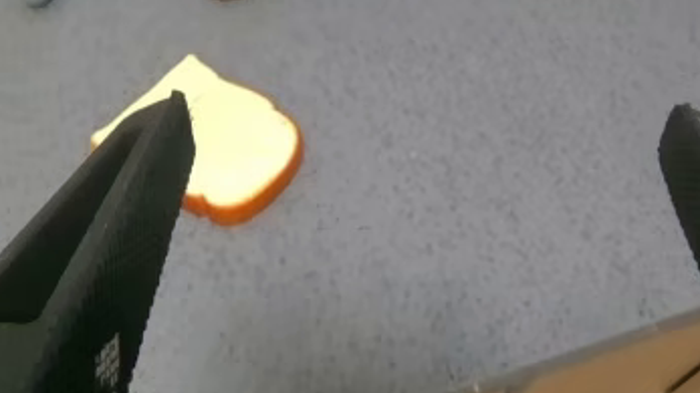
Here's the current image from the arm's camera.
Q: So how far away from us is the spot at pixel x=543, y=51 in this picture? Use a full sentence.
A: From the viewpoint of this photo, the spot at pixel x=543, y=51 is 559 millimetres away.
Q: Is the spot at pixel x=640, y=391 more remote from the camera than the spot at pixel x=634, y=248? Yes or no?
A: yes
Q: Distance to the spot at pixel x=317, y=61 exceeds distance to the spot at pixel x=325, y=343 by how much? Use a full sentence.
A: The spot at pixel x=317, y=61 is more remote from the camera than the spot at pixel x=325, y=343 by 133 millimetres.
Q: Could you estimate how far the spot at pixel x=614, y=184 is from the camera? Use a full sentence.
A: From the viewpoint of this photo, the spot at pixel x=614, y=184 is 482 millimetres away.
